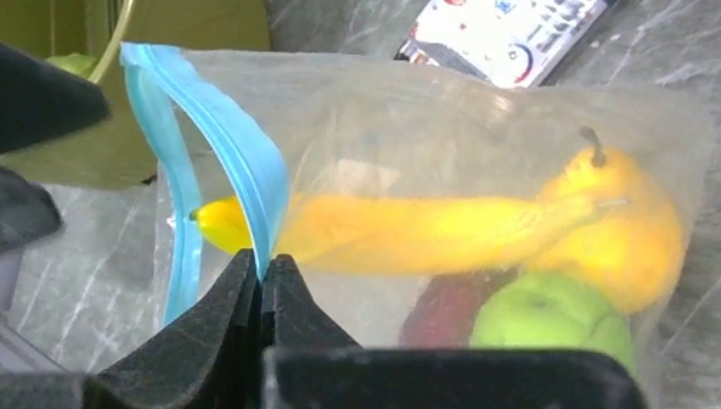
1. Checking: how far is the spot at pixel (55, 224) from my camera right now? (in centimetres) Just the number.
14
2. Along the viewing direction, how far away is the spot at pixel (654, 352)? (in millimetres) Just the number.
334
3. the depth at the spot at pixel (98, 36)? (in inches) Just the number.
25
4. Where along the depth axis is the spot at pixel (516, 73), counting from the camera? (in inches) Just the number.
15
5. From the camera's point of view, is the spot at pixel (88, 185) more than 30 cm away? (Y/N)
Y.
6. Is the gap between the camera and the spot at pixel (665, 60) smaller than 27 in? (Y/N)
Y.
